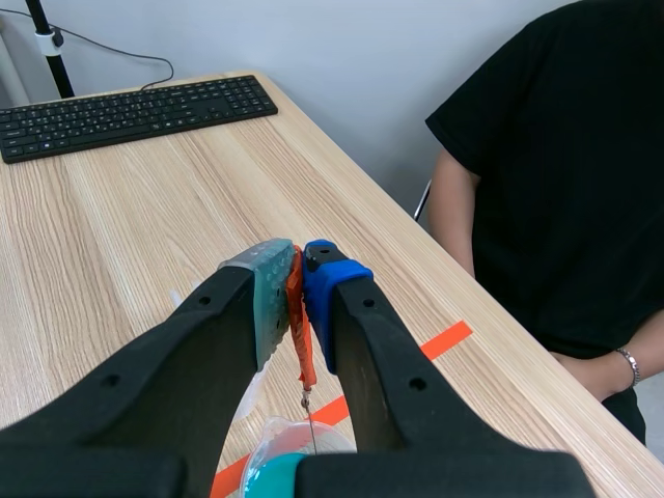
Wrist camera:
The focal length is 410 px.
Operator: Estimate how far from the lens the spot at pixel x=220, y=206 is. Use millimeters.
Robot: 572 mm
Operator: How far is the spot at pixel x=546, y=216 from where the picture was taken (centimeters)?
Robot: 60.5 cm
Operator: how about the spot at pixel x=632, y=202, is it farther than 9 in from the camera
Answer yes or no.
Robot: Yes
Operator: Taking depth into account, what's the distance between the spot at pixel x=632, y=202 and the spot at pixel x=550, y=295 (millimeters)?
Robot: 172 mm
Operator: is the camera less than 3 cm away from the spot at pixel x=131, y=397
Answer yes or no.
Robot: No
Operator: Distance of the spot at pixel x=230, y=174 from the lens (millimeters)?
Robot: 620 mm
